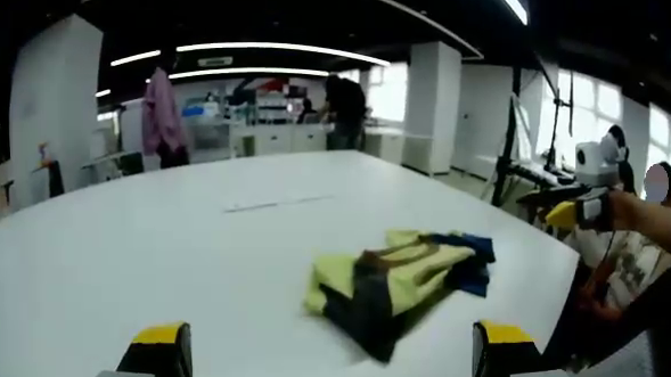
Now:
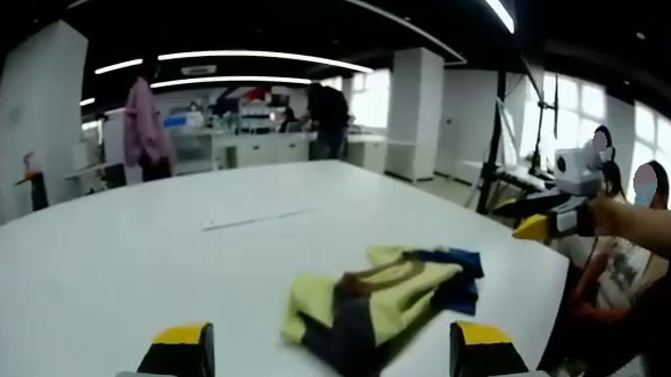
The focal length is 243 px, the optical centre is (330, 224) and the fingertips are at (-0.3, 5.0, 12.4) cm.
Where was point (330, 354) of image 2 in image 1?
[349, 324]
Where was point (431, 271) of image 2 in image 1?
[445, 252]
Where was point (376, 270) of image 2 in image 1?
[393, 249]
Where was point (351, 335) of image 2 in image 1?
[370, 307]
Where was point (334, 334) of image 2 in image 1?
[353, 305]
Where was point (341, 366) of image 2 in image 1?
[359, 335]
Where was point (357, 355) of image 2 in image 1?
[374, 326]
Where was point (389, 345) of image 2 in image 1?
[405, 317]
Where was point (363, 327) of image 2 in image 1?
[382, 299]
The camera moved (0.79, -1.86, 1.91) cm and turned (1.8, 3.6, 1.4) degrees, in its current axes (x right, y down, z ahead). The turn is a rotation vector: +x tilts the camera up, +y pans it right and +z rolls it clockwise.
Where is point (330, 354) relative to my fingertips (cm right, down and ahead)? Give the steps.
Same point in image 1: (349, 324)
Lens distortion: too large to triangulate
Depth by eye ≈ 22.3 cm
Right of the camera ≈ 0.1 cm
Down from the camera ≈ 13.4 cm
Offset = (right, down, depth) − fingertips = (0.1, 13.4, 22.3) − (-0.3, 5.0, 12.4) = (0.4, 8.4, 9.9) cm
Between the fingers? no
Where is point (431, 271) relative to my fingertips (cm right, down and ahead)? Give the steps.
Same point in image 1: (445, 252)
Lens distortion: too large to triangulate
Depth by eye ≈ 31.1 cm
Right of the camera ≈ 14.0 cm
Down from the camera ≈ 6.6 cm
Offset = (right, down, depth) − fingertips = (14.0, 6.6, 31.1) − (-0.3, 5.0, 12.4) = (14.3, 1.6, 18.7) cm
Between the fingers? no
